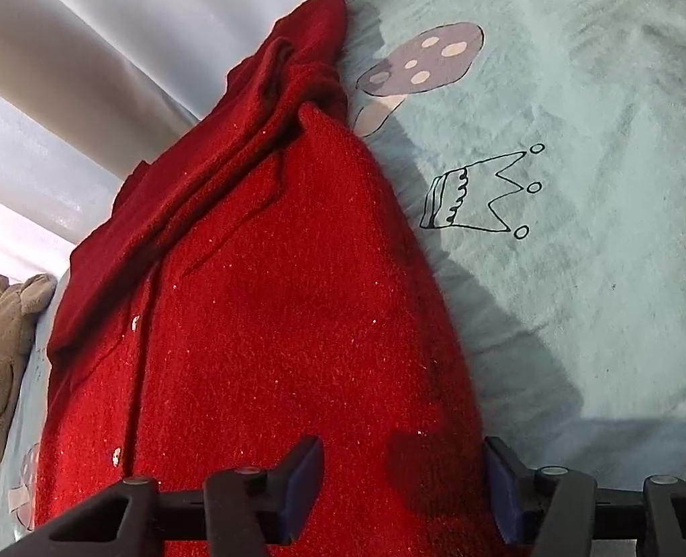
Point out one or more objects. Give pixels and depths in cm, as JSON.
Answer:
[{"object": "brown plush", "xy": [0, 360], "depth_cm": 71.4}, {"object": "crown drawing", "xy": [483, 192], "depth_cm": 20.7}]

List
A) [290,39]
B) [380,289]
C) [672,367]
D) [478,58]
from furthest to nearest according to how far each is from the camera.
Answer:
[290,39] > [478,58] > [380,289] > [672,367]

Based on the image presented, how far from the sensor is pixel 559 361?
148 millimetres

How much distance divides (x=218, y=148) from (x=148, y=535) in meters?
0.336

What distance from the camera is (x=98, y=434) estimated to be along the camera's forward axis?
0.357 metres

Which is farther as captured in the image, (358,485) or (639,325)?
(358,485)

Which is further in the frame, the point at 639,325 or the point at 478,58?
the point at 478,58

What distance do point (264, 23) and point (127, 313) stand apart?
1.260ft

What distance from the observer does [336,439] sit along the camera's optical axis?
0.588 feet

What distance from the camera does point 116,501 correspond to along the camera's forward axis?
0.079 meters

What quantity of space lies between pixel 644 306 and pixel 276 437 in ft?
0.508

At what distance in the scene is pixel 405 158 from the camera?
0.259 metres

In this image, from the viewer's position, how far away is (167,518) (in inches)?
3.32

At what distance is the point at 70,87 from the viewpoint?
56.0 centimetres

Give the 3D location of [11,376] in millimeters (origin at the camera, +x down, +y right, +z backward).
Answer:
(150, -588, -725)

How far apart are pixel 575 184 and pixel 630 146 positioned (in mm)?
27

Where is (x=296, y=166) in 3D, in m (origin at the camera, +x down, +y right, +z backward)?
(-0.073, -0.031, -0.317)

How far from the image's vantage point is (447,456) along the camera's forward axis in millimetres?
136
